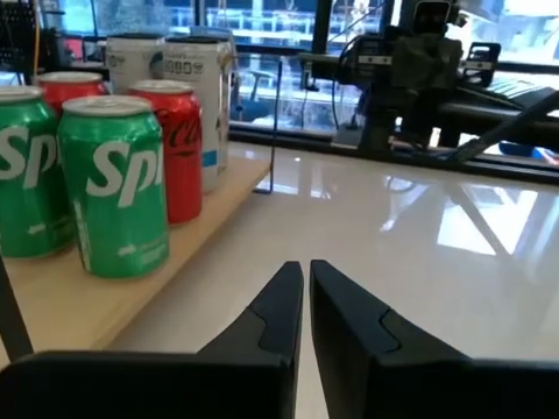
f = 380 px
closer to viewer the spot at pixel (89, 336) vs the spot at pixel (554, 197): The spot at pixel (89, 336)
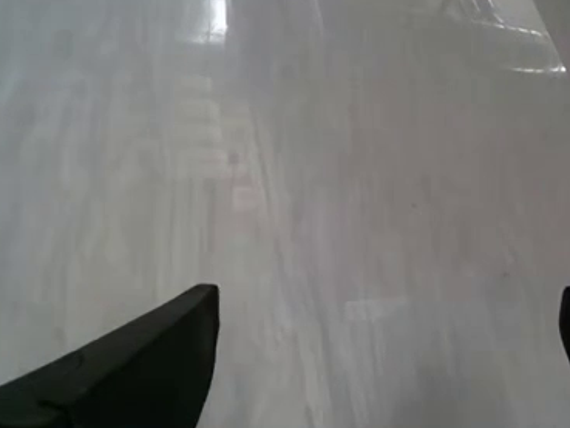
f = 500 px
closer to viewer the spot at pixel (269, 329) vs the spot at pixel (464, 22): The spot at pixel (269, 329)
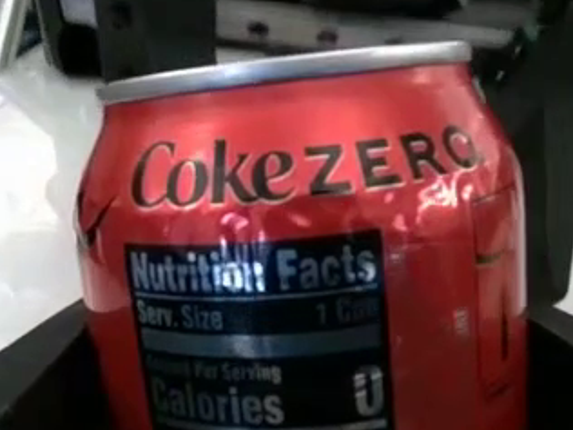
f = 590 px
closer to viewer the spot at pixel (401, 271) vs the spot at pixel (124, 51): The spot at pixel (401, 271)
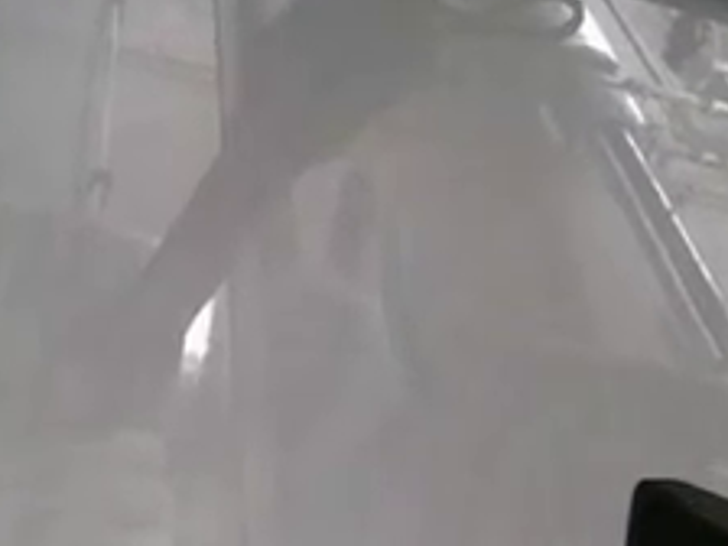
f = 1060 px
closer to viewer the spot at pixel (206, 102) vs the spot at pixel (541, 472): The spot at pixel (541, 472)
